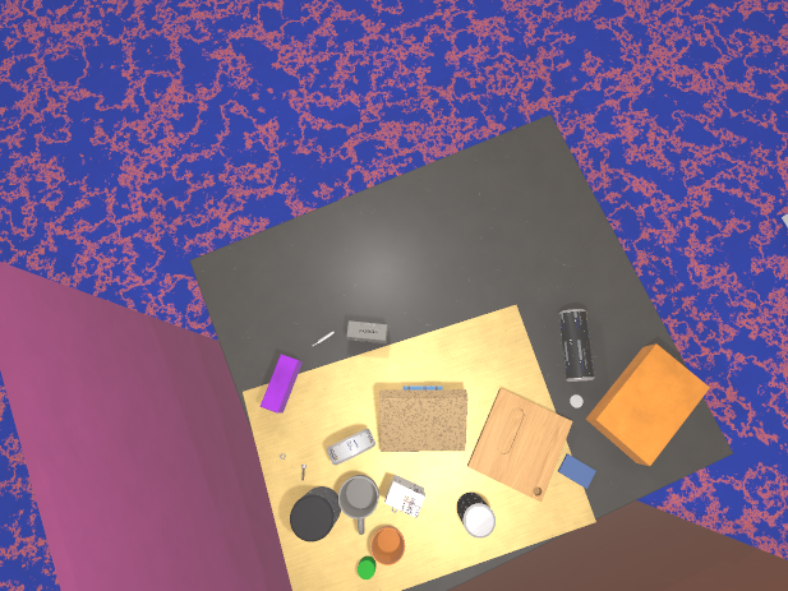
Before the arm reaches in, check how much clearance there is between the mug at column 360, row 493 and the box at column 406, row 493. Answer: 1.1 centimeters.
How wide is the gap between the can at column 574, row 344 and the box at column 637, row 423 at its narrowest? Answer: 4.0 centimeters.
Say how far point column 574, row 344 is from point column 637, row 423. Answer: 17.7 centimeters.
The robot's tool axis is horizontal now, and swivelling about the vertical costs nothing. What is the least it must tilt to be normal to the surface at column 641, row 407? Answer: 90 deg.
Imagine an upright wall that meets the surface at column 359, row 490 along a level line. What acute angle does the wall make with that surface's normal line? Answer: 0 deg.
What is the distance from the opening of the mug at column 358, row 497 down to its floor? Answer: 5.8 centimeters.
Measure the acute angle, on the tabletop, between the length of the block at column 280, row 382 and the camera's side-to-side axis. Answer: 70 deg.
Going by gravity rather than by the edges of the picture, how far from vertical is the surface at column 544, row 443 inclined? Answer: 90 deg.
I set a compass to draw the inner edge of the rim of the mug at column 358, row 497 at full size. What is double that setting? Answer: 6.5 centimeters.
